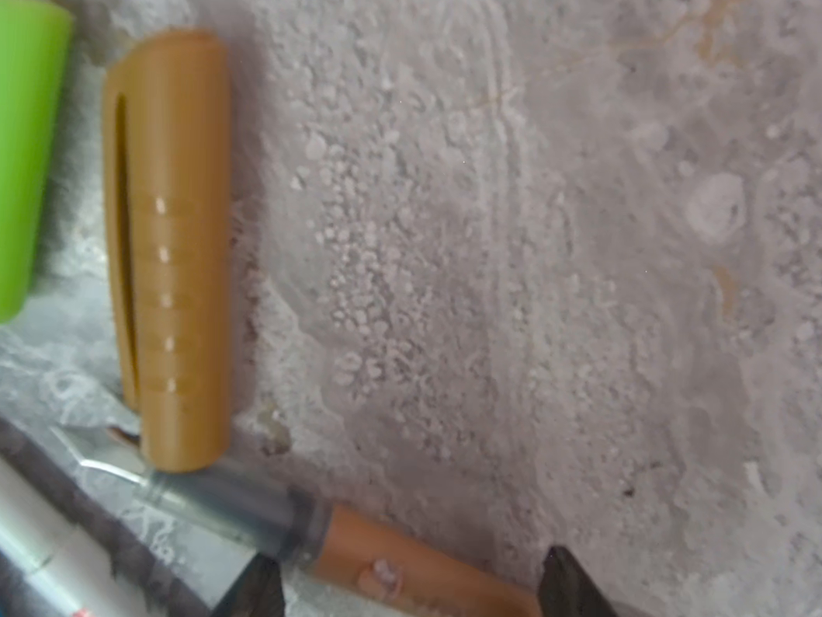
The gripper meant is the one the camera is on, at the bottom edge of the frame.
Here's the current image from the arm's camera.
Getting the TCP in line with the tan pen at pixel (x=293, y=526) takes 20 millimeters to the left and 11 millimeters up.
Measured from the camera, the tan pen at pixel (x=293, y=526) is 92 millimeters away.
